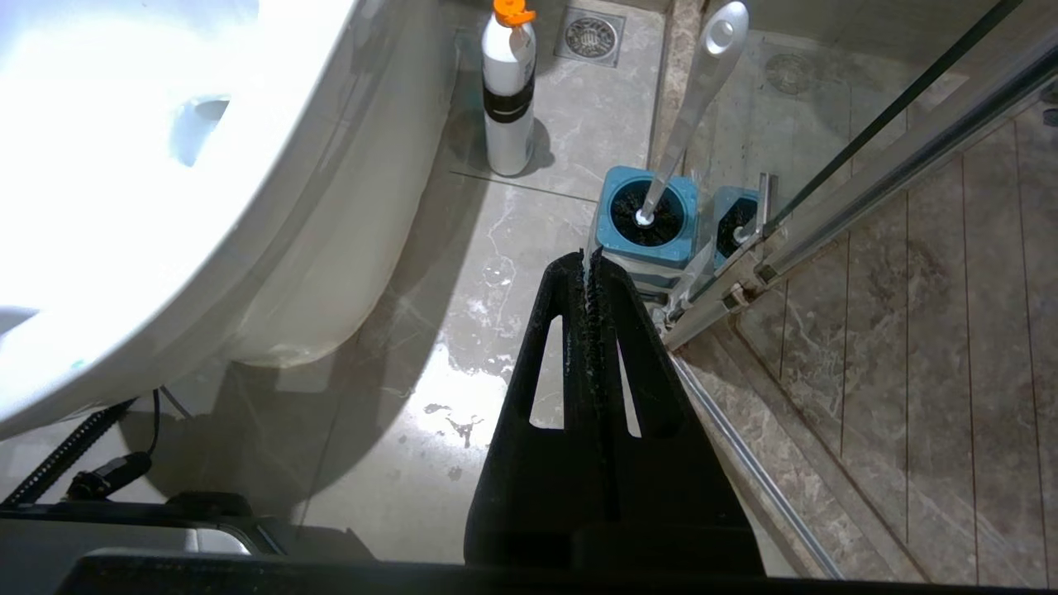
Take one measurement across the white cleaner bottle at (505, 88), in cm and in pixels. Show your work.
True size ~ 6.0 cm
Endpoints: (482, 88), (535, 88)
Size in pixels = 535 - 482 = 53 px
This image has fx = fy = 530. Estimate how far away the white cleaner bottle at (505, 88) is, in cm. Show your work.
Distance from the camera = focal length * true size / size in pixels = 530 * 6.0 / 53 = 60.0 cm
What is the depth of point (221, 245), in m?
0.293
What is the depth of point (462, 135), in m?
0.779
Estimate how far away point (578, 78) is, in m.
0.819
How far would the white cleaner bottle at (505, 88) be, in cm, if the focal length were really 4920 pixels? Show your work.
Distance from the camera = focal length * true size / size in pixels = 4920 * 6.0 / 53 = 557.0 cm
